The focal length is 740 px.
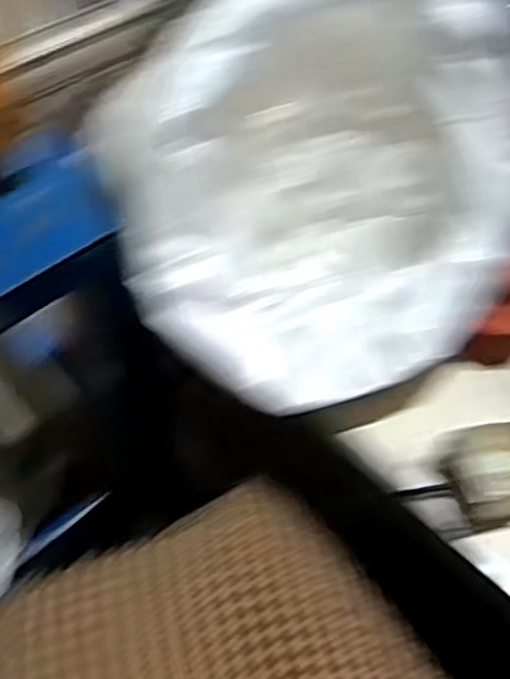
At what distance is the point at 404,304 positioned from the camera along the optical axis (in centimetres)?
61.5

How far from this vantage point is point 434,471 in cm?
59.7

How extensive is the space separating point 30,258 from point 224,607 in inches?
13.53

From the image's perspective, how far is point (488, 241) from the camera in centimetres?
62.2

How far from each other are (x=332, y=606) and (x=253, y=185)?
0.36 m

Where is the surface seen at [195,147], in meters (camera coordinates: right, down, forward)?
(-0.049, -0.160, 0.601)

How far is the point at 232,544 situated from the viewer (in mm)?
570

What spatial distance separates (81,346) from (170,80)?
2.176ft

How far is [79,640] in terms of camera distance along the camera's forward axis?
53.4 cm

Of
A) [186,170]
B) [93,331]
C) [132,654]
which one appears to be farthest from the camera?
[93,331]

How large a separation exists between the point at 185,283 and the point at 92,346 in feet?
2.10

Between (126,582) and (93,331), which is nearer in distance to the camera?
(126,582)

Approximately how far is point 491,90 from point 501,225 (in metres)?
0.11

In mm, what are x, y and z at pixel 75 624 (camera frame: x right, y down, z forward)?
(-128, 202, 541)

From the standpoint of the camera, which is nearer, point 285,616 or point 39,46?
point 285,616

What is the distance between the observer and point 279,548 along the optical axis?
0.57m

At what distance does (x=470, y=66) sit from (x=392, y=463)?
1.092 ft

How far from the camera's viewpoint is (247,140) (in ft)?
2.12

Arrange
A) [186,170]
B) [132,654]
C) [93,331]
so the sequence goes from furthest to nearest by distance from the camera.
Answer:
[93,331], [186,170], [132,654]

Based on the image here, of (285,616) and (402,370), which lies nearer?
(285,616)

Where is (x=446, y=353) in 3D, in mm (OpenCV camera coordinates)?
(158, 11, 609)

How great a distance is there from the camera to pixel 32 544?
931 millimetres

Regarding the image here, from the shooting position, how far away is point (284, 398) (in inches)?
23.49
